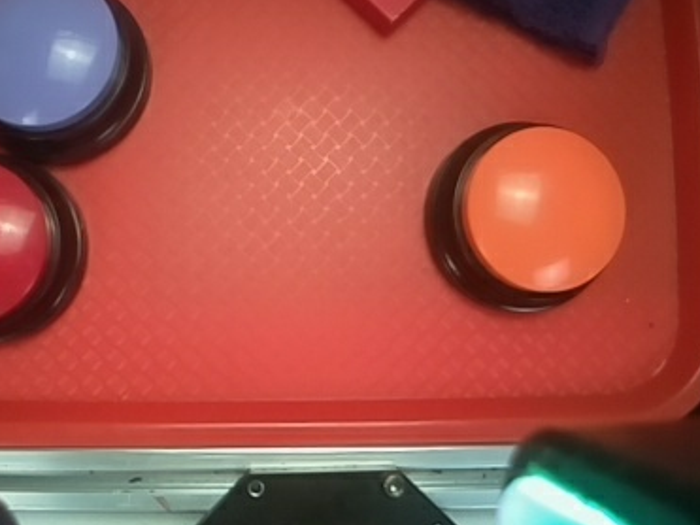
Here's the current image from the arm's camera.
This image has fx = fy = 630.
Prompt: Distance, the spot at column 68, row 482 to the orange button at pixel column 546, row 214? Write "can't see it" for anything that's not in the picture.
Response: 243 millimetres

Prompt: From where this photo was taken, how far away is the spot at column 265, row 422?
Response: 269 millimetres

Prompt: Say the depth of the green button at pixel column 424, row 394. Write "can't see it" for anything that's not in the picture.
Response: can't see it

